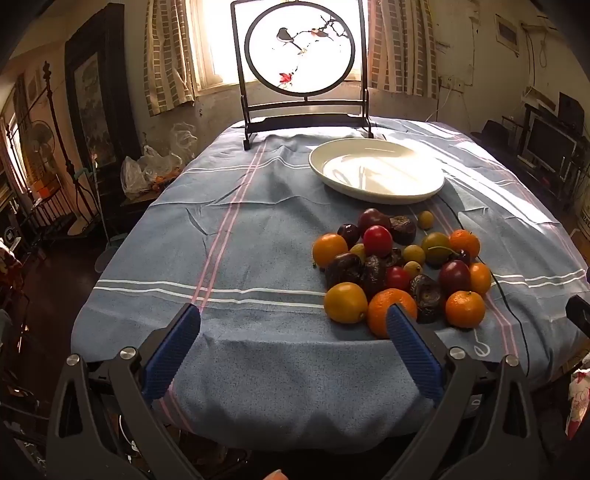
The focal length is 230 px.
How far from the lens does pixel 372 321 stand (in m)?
0.170

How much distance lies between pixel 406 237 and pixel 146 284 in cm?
32.8

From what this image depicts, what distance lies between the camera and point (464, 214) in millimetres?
289

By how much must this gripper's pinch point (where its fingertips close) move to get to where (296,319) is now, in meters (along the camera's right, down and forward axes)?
(0.004, 0.037, 0.073)

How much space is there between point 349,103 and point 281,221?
1.530 feet

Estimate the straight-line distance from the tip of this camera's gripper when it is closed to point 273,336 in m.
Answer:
0.068

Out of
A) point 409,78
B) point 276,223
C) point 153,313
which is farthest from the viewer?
point 409,78

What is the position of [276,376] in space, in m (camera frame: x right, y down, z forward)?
(-0.012, 0.103, 0.152)

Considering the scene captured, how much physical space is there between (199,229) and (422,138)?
0.695m

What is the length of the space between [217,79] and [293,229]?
1.359 metres

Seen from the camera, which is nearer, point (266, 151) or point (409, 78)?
point (266, 151)

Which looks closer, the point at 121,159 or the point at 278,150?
the point at 278,150

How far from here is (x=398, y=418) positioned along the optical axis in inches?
4.49

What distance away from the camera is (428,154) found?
0.492 metres

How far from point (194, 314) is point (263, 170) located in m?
0.378

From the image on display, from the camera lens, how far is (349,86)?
3.428 ft

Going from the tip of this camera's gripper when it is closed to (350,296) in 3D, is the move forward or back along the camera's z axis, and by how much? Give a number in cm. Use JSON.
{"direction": "forward", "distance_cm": 5.2}

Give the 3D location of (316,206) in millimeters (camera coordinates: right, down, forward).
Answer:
(35, -52, 328)

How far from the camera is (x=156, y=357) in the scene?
0.065 meters

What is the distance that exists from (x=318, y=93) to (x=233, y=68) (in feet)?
3.054

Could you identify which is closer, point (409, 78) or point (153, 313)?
point (153, 313)

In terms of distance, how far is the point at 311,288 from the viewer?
230 millimetres

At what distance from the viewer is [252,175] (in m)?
0.431

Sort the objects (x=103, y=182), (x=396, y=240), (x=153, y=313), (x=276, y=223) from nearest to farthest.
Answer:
1. (x=153, y=313)
2. (x=396, y=240)
3. (x=276, y=223)
4. (x=103, y=182)

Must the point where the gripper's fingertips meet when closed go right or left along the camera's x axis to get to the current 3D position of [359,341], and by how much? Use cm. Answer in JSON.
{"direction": "right", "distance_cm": 5.3}

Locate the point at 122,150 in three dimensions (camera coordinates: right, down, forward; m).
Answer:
(-1.131, -0.613, 1.097)

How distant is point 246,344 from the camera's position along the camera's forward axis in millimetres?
169
